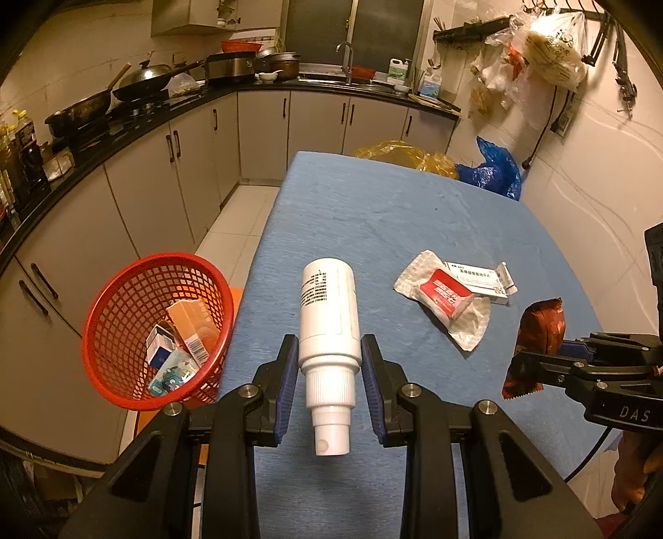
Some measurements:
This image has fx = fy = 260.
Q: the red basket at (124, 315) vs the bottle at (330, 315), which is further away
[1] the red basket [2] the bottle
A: [1]
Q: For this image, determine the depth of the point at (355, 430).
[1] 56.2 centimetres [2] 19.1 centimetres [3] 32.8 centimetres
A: [2]
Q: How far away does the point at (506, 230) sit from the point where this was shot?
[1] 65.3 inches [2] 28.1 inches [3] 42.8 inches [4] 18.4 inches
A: [4]
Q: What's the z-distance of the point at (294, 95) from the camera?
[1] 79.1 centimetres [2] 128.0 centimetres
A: [2]
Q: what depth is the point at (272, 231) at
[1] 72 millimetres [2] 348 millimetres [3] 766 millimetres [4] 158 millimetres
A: [2]
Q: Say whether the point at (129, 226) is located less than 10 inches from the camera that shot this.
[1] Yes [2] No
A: [2]
